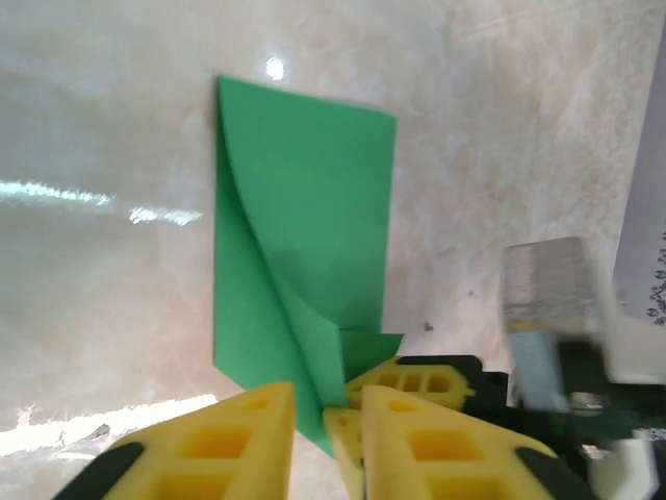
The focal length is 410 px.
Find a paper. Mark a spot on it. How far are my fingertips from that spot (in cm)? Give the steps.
Where the fingertips would meet: at (329, 403), depth: about 9.4 cm
Paper: at (306, 161), depth: about 16.1 cm
Forward = object depth - fingertip depth = 16.1 - 9.4 = 6.7 cm
Right of the fingertips: about -0.9 cm
Down from the fingertips: about -7.0 cm
Distance = sqrt(forward^2 + right^2 + down^2) = sqrt(6.7^2 + (-0.9)^2 + (-7.0)^2) = 9.7 cm
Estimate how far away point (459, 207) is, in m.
0.250
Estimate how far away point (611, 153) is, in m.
0.479
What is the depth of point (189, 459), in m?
0.060
